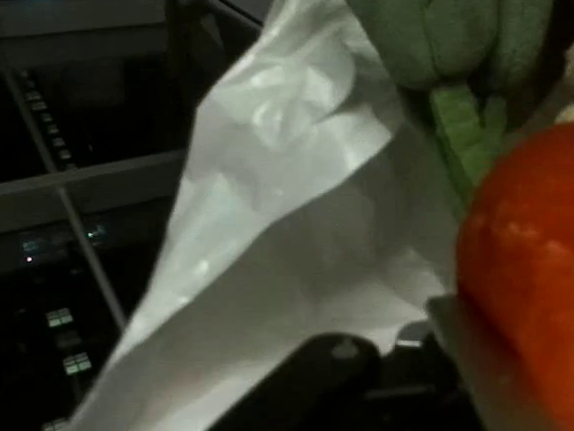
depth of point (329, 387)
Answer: The distance between the lens and point (329, 387) is 0.1 metres.
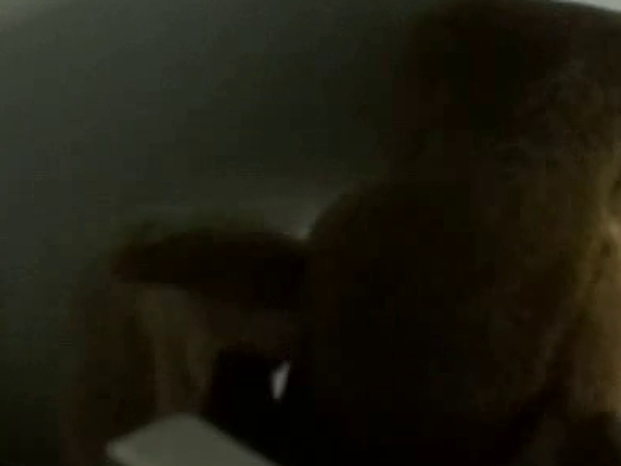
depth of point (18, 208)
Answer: The distance between the lens and point (18, 208) is 0.2 metres.
